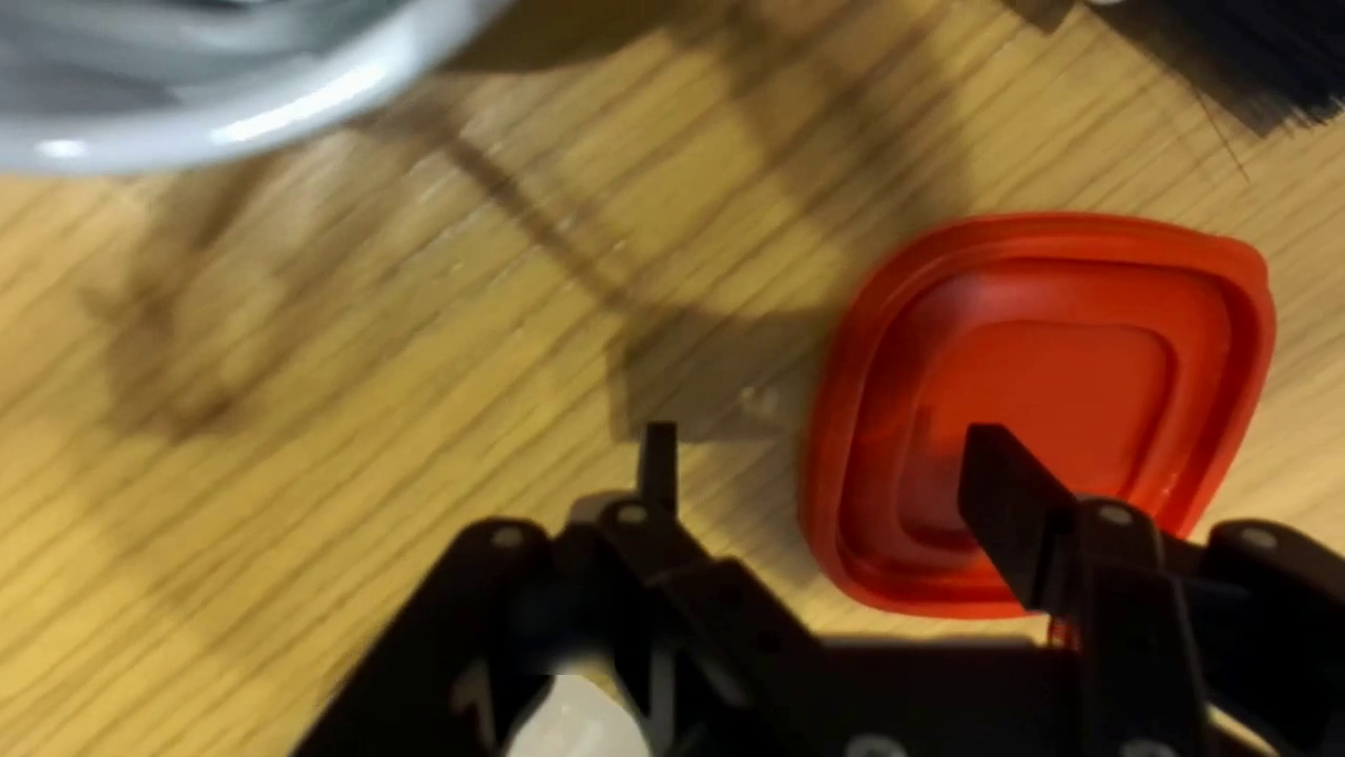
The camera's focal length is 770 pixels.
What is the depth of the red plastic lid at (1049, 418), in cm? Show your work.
Physical span ≈ 11.5 cm
Endpoints: (814, 397), (1244, 436)
Span in pixels = √((1244 - 814)² + (436 - 397)²) = 432 px
Depth = focal length · physical span / span in pixels = 770 · 11.5 / 432 = 20.5 cm
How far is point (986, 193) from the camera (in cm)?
17.4
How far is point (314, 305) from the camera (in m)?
0.166
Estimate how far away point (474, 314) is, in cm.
17.2
